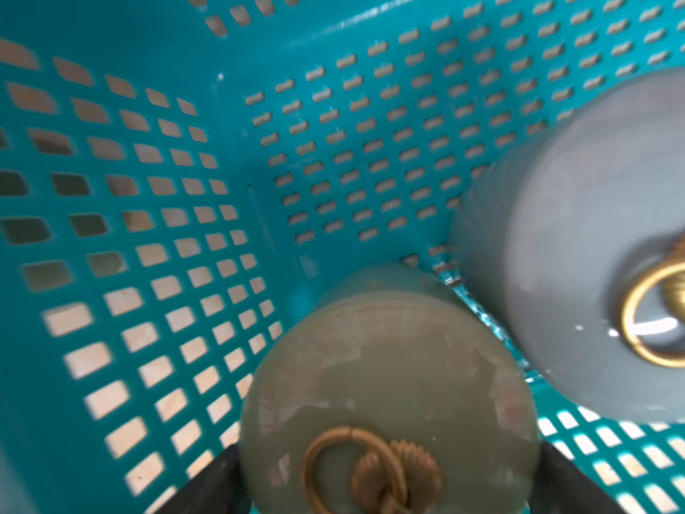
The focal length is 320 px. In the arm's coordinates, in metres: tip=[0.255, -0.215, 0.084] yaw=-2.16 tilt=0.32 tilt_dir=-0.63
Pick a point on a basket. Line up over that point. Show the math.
Basket: pixel (136, 162)
Spot straight below the gripper: (387, 460)
Offset right in the image ≈ -0.082 m
Offset up in the image ≈ 0.085 m
Image right, in the arm's axes = (cos(yaw), sin(yaw)) = (cos(-2.16), sin(-2.16)) = (-0.556, -0.831)
Image up, in the arm's axes = (-sin(yaw), cos(yaw)) = (0.831, -0.556)
Move = offset right × image right + offset up × image up = -0.082 × (-0.556, -0.831) + 0.085 × (0.831, -0.556) = (0.116, 0.021) m
Goal = tip + move = (0.255, -0.215) + (0.116, 0.021) = (0.371, -0.194) m
Distance to move = √(0.116² + 0.021²) = 0.118 m
Lined up already (within 0.02 m)? 0.118 ≥ 0.02, so no
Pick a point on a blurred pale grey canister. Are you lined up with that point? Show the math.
Blurred pale grey canister: pixel (640, 196)
Spot straight below the gripper: (387, 460)
Offset right in the image ≈ 0.054 m
Offset up in the image ≈ 0.070 m
Image right, in the arm's axes = (cos(yaw), sin(yaw)) = (cos(-2.16), sin(-2.16)) = (-0.556, -0.831)
Image up, in the arm's axes = (-sin(yaw), cos(yaw)) = (0.831, -0.556)
Move = offset right × image right + offset up × image up = 0.054 × (-0.556, -0.831) + 0.070 × (0.831, -0.556) = (0.028, -0.084) m
Goal = tip + move = (0.255, -0.215) + (0.028, -0.084) = (0.283, -0.299) m
Distance to move = √(0.028² + (-0.084)²) = 0.089 m
Lined up (within 0.02 m)? 0.089 ≥ 0.02, so no
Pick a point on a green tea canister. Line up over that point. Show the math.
Green tea canister: pixel (386, 392)
Spot straight below the gripper: (387, 460)
Offset right in the image ≈ -0.001 m
Offset up in the image ≈ 0.028 m
Image right, in the arm's axes = (cos(yaw), sin(yaw)) = (cos(-2.16), sin(-2.16)) = (-0.556, -0.831)
Image up, in the arm's axes = (-sin(yaw), cos(yaw)) = (0.831, -0.556)
Move = offset right × image right + offset up × image up = -0.001 × (-0.556, -0.831) + 0.028 × (0.831, -0.556) = (0.024, -0.015) m
Goal = tip + move = (0.255, -0.215) + (0.024, -0.015) = (0.279, -0.230) m
Distance to move = √(0.024² + (-0.015)²) = 0.028 m
Lined up already (within 0.02 m)? 0.028 ≥ 0.02, so no
